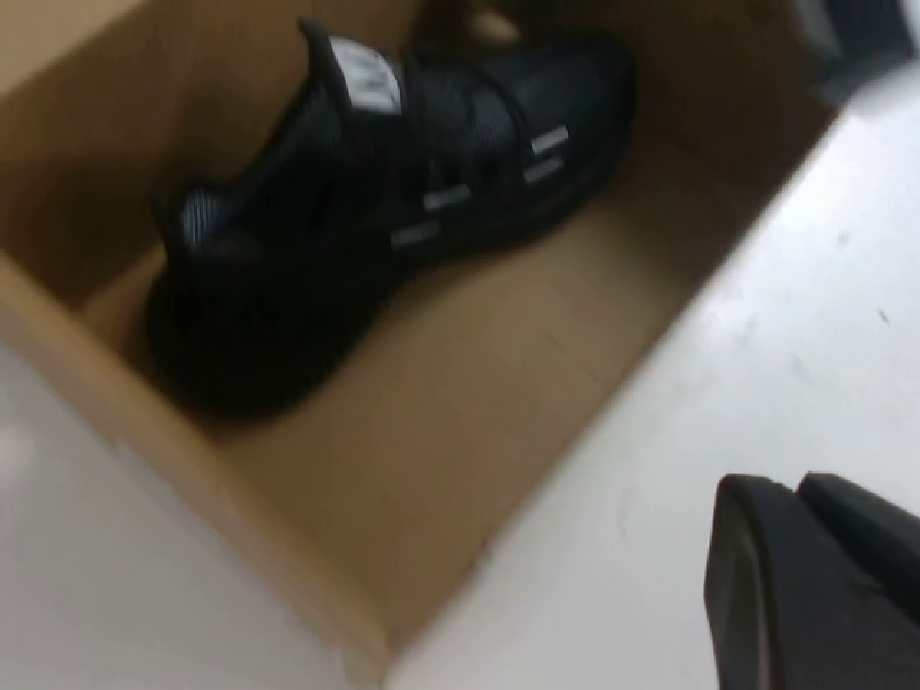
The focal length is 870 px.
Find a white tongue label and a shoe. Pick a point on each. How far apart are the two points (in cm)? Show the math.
White tongue label: at (368, 72), depth ≈ 32.9 cm
Shoe: at (397, 168), depth ≈ 34.4 cm
Gap in the image plane ≈ 3.4 cm
Depth gap = 34.4 − 32.9 = 1.5 cm
Total distance = √(gap in the image plane² + depth gap²) = √(3.4² + 1.5²) = 3.7 cm
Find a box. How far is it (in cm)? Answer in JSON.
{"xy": [365, 499], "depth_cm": 37.2}
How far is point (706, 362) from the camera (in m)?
0.431
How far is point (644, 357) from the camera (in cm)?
42.2
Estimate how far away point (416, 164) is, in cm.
34.9
